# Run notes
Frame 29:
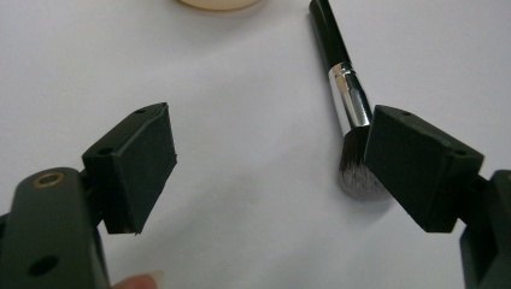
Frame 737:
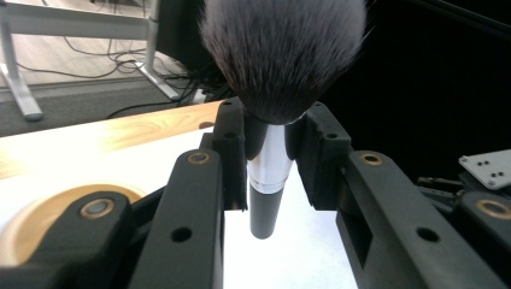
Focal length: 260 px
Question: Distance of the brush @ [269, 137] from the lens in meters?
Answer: 0.101

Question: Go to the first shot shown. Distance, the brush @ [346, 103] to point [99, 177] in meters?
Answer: 0.134

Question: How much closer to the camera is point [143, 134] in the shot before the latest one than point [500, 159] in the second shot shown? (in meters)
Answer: 0.221

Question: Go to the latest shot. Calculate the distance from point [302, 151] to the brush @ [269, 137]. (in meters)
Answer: 0.016

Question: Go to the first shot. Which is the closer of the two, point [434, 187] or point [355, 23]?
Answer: point [434, 187]

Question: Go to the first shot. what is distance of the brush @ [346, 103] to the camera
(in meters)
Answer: 0.156

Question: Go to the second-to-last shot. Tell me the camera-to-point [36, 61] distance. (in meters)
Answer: 0.169

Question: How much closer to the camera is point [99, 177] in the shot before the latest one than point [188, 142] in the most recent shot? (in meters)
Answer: 0.362

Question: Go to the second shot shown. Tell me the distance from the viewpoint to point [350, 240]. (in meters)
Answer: 0.079

